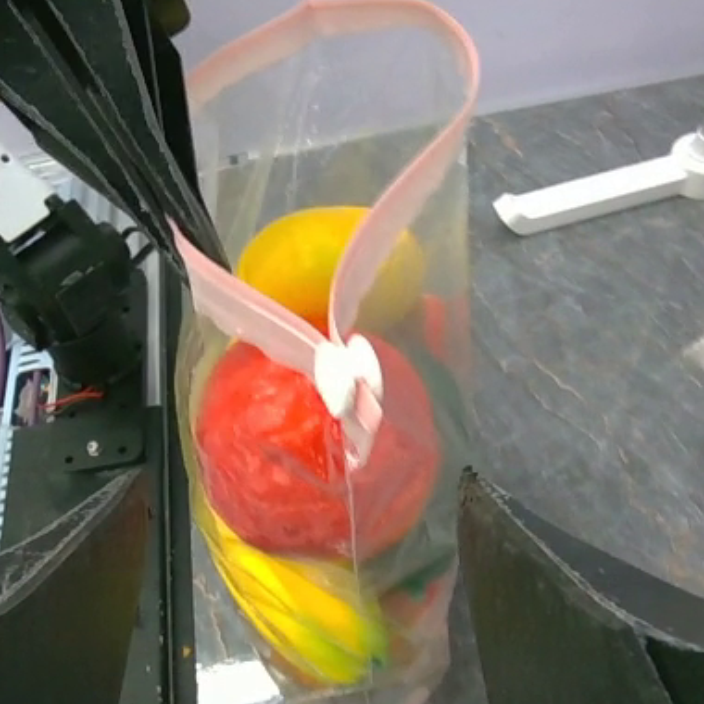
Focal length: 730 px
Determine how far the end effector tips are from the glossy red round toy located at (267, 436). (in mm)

It's 61 millimeters.

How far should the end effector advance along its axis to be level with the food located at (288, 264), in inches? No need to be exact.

4 inches along the approach axis.

